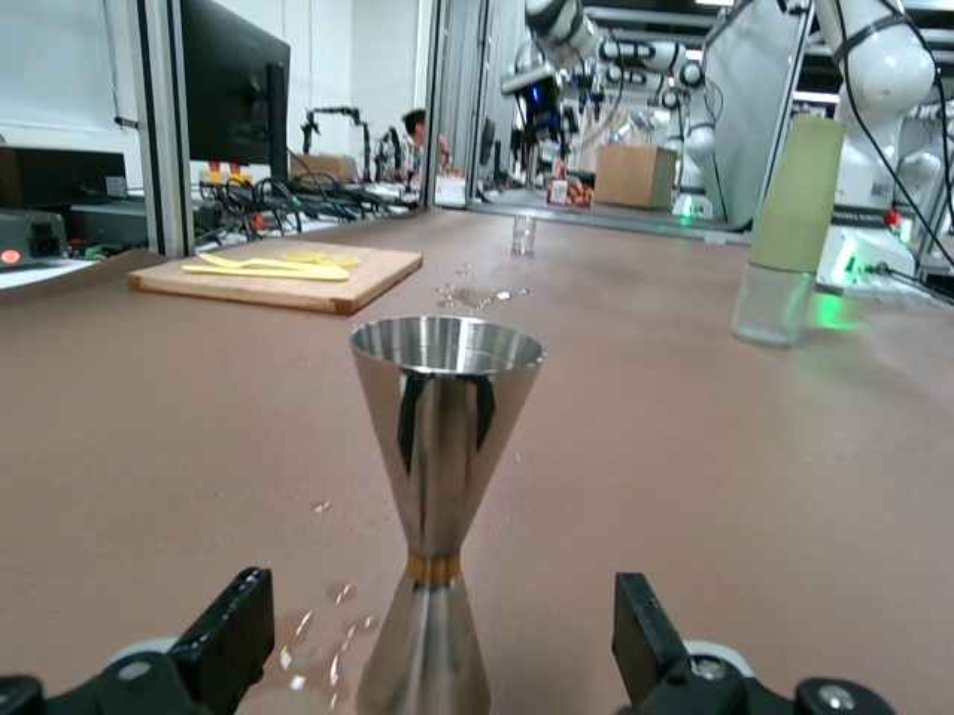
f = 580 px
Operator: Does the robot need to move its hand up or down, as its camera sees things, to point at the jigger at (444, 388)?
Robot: Up
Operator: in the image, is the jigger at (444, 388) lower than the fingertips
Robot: No
